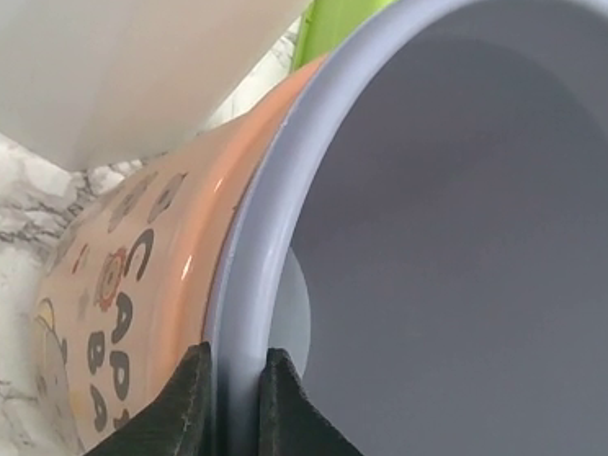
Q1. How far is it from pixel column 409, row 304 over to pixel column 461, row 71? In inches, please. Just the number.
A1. 5.3

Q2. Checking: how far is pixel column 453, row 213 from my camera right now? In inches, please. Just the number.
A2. 12.1

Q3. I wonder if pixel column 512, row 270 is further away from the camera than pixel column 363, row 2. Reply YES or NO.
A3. NO

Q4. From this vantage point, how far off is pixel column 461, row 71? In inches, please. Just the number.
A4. 9.3

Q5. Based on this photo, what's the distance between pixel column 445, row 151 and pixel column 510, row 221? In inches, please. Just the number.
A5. 1.9

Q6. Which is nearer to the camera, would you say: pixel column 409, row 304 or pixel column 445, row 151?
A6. pixel column 445, row 151

